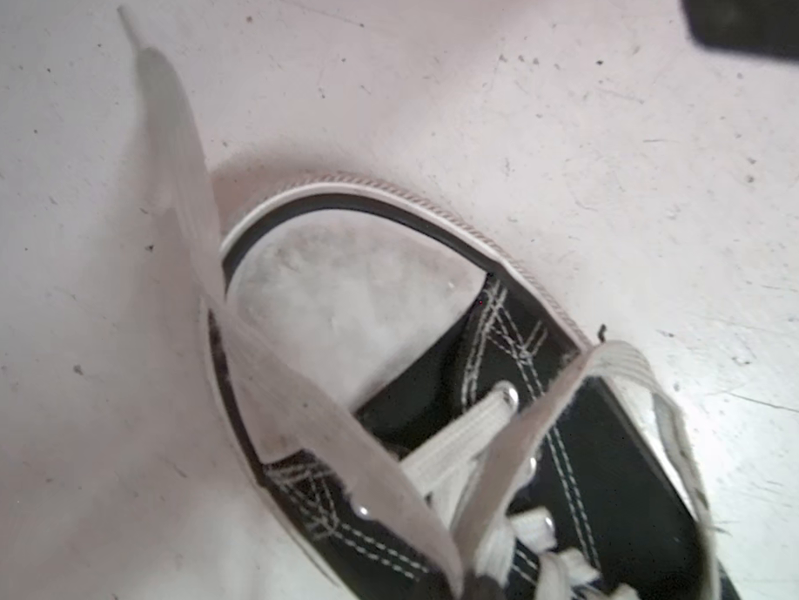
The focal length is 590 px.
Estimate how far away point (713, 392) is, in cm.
19.2
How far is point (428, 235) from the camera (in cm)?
14.9
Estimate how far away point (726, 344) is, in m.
0.194
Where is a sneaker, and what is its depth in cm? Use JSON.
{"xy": [439, 437], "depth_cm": 13.3}
